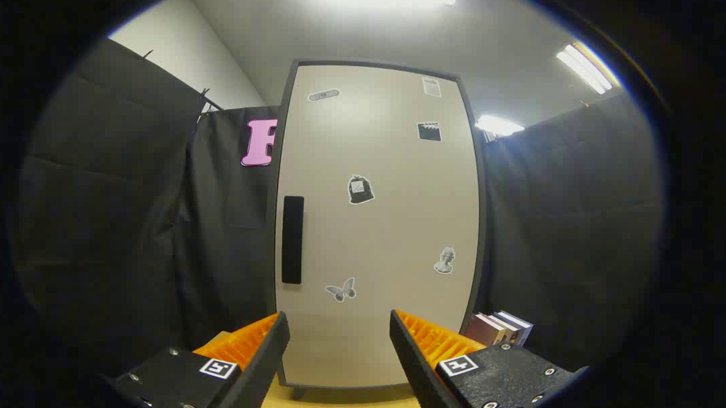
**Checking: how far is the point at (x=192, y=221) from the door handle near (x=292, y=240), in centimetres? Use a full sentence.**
The Euclidean distance from the point at (x=192, y=221) to the door handle near (x=292, y=240) measures 97.9 centimetres.

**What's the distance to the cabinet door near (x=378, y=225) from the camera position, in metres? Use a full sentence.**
The camera is separated from the cabinet door near (x=378, y=225) by 0.333 metres.

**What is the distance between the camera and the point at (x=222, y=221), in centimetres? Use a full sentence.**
The camera sees the point at (x=222, y=221) at a depth of 95.3 centimetres.

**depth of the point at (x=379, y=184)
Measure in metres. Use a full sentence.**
Seen from the camera, the point at (x=379, y=184) lies at a depth of 0.345 metres.

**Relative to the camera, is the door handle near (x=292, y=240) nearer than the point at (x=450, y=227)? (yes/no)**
Yes

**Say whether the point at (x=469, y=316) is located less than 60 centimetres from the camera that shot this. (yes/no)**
Yes

